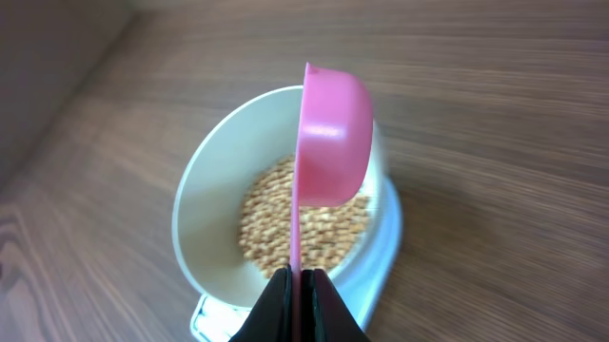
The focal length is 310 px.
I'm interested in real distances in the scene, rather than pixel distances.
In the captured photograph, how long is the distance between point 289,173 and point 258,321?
22.0 cm

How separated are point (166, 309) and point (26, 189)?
0.53 m

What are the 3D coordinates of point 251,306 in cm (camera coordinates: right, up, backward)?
(-3.0, -8.3, -18.8)

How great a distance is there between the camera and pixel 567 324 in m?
0.19

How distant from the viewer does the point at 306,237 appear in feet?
0.79

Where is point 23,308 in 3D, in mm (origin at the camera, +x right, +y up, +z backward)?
(-413, -205, -454)

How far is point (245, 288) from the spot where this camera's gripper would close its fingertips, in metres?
0.15

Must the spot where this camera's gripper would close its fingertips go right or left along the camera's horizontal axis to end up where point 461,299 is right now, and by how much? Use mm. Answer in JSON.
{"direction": "right", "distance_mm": 116}

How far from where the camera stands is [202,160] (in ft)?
0.88

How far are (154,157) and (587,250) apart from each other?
50.3 centimetres

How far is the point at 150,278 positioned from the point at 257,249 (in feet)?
0.62

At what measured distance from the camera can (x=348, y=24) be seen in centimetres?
40.8

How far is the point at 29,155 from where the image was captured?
708 millimetres

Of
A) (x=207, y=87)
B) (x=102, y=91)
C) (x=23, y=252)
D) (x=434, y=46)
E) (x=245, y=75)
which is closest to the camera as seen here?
(x=434, y=46)

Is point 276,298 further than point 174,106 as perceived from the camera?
No

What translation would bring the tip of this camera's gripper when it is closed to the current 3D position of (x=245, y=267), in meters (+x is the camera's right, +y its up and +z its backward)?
(-0.046, -0.045, -0.159)

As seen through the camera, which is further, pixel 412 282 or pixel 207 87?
pixel 207 87

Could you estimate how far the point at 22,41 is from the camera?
670mm

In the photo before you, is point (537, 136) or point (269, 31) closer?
point (537, 136)

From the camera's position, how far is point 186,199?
10.06 inches

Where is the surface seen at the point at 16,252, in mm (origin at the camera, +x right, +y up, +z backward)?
(-502, -145, -539)

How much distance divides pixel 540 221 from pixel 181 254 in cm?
26.1

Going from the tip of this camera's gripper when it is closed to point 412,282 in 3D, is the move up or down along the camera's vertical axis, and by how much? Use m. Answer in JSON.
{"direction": "down", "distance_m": 0.053}

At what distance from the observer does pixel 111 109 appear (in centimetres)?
62.0

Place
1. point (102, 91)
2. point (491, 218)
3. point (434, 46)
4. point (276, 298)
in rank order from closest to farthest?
point (276, 298)
point (491, 218)
point (434, 46)
point (102, 91)

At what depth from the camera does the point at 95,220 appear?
1.543 ft

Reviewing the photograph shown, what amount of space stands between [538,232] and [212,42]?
21.40 inches
